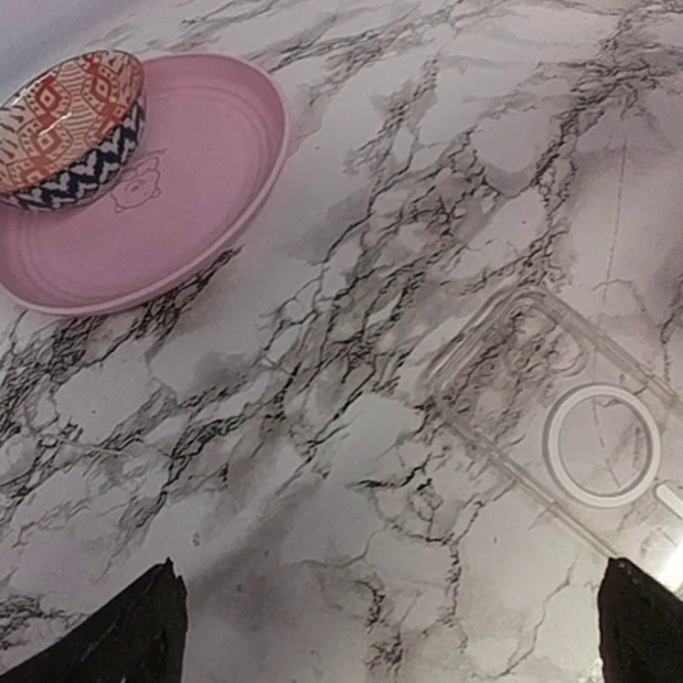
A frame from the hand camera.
### Turning the picture 90 degrees anticlockwise into portrait, which half would hold the pink plate at 202,174, the bottom or top?
[A] top
[B] bottom
[B] bottom

### On which side should I place a label so it stays clear of the red patterned bowl at 63,136, right or left?
[A] right
[B] left
[A] right

